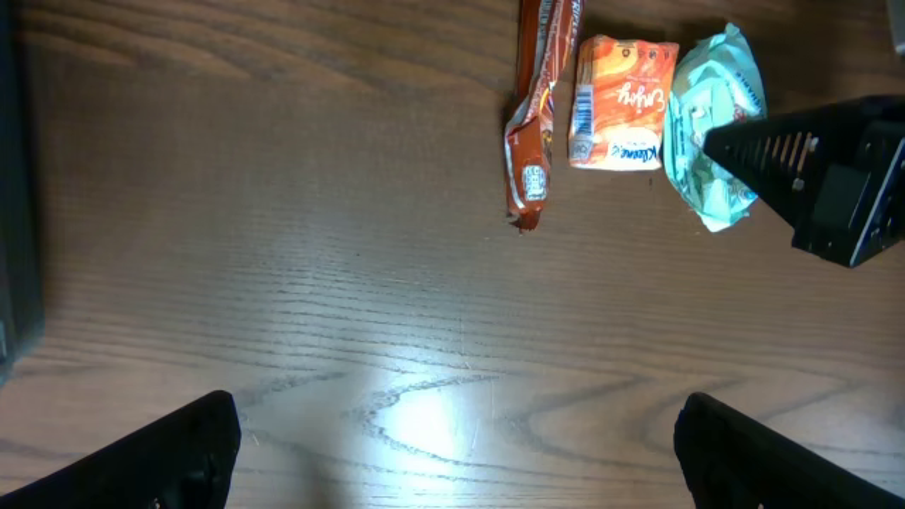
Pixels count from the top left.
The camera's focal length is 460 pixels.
**left or right: which way should the packet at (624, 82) move to be centred horizontally in the shot?**
left

**Is the packet thinner than 0.1 m in width? Reply YES or NO.**
YES

